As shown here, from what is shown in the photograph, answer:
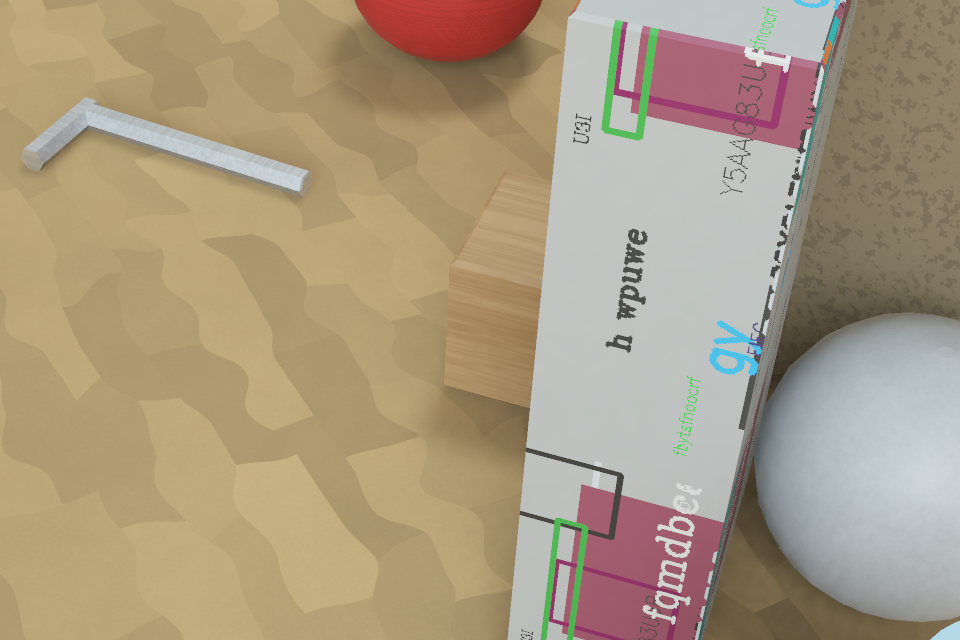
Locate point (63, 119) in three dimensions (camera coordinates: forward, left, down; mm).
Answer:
(478, 124, -60)

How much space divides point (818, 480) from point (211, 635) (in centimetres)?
13.3

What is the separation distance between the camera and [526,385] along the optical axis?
0.398 meters

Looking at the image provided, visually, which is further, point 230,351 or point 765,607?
point 230,351

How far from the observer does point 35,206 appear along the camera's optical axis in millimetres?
457

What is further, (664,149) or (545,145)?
(545,145)

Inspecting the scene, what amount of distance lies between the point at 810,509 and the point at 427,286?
0.146 m

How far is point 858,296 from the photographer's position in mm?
381

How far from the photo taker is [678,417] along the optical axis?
0.910ft

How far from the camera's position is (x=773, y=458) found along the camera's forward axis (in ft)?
1.111

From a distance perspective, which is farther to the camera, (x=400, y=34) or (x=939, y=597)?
(x=400, y=34)

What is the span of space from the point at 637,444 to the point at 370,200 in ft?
0.658

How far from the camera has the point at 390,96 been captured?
50.9cm

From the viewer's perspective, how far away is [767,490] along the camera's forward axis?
342mm

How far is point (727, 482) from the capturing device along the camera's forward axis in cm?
28.3

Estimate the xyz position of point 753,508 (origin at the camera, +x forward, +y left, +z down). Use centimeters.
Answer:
(38.2, -6.5, 4.5)

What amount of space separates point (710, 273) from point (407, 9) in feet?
0.851

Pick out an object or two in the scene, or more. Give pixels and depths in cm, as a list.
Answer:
- ball [870, 466]: 31.9 cm
